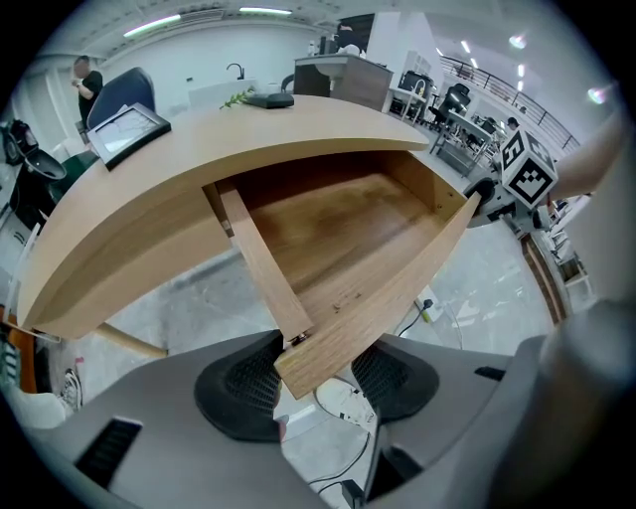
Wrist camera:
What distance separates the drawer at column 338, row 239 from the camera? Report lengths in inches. The drawer at column 338, row 239 sits about 5.9in away.
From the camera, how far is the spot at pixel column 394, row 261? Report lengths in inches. 5.7in.
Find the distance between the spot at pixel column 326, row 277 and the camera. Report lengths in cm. Looks like 13.4cm.
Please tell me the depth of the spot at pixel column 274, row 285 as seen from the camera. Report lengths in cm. About 7.8cm.
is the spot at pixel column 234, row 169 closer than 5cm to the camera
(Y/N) N.
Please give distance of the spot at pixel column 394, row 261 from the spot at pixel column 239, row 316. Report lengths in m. Close to 0.467m.
